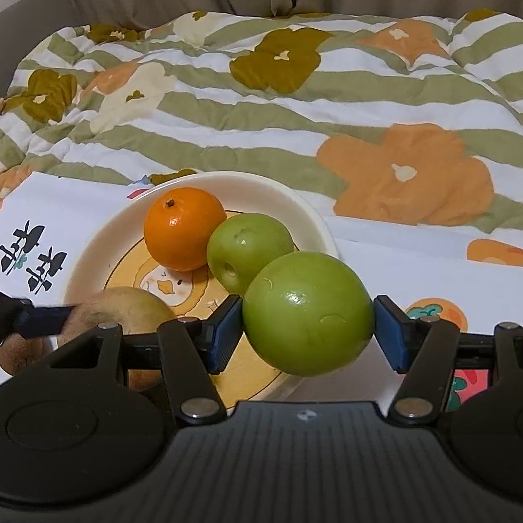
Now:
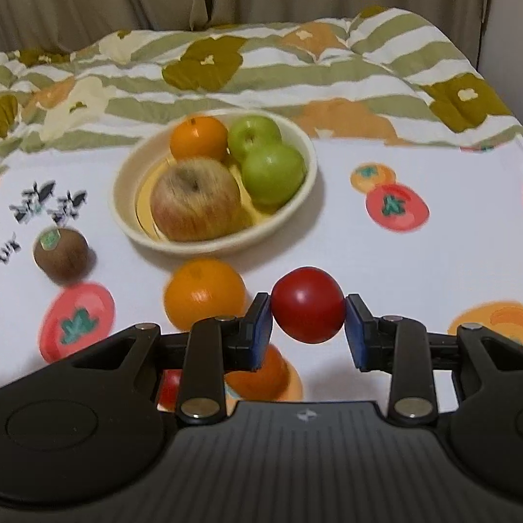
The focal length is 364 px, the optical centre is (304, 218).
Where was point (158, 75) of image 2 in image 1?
[225, 68]
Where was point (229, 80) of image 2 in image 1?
[301, 84]
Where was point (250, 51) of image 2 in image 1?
[330, 50]
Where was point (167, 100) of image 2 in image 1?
[228, 100]
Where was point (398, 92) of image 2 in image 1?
[502, 126]
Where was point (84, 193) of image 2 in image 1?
[62, 255]
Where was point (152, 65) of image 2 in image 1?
[220, 55]
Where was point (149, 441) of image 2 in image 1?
on the gripper
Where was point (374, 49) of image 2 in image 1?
[478, 61]
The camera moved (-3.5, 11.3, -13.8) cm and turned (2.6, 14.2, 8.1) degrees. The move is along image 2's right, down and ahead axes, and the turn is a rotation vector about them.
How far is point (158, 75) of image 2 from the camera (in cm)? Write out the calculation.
Match in image 1: (225, 68)
Lens distortion: too large to triangulate
Depth ~ 93.3 cm
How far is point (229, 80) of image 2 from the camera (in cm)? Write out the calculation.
Match in image 1: (301, 84)
Lens distortion: too large to triangulate
Depth ~ 86.2 cm
